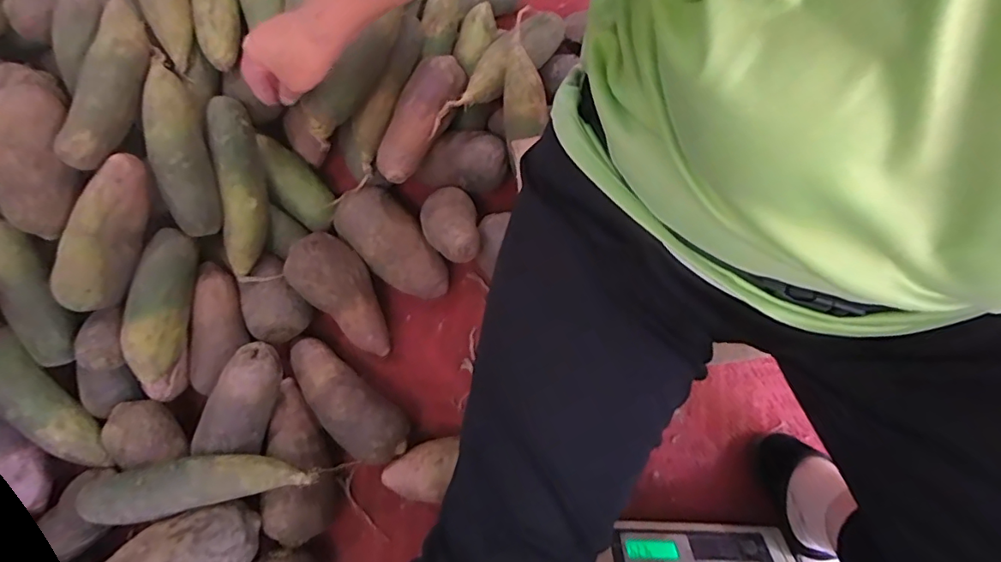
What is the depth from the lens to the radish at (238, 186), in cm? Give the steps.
Opposite edges: (222, 95), (248, 274)
True span across the view ≈ 21.2 cm
Span in the image = √((248 - 222)² + (274 - 95)²) = 181 px
Focal length ≈ 520 px
Distance from the camera = focal length × true span / span in the image = 520 × 21.2 / 181 = 60.9 cm
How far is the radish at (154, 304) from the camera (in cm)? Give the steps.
Opposite edges: (167, 227), (152, 399)
True span across the view ≈ 19.2 cm
Span in the image = √((167 - 152)² + (399 - 227)²) = 173 px
Distance from the camera = focal length × true span / span in the image = 520 × 19.2 / 173 = 57.7 cm
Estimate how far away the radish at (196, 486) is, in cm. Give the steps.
Opposite edges: (77, 511), (287, 463)
True span across the view ≈ 22.7 cm
Span in the image = √((287 - 77)² + (511 - 463)²) = 215 px
Distance from the camera = focal length × true span / span in the image = 520 × 22.7 / 215 = 54.9 cm
